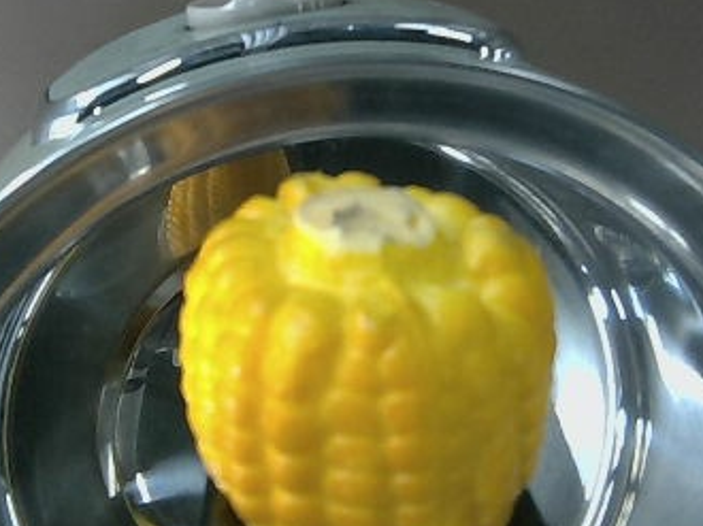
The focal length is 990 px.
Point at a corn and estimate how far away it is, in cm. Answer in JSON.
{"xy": [367, 324], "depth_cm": 11.5}
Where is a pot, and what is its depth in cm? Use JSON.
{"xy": [7, 450], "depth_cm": 27.3}
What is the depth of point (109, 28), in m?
0.323
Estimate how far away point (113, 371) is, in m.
0.290
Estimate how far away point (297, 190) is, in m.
0.136
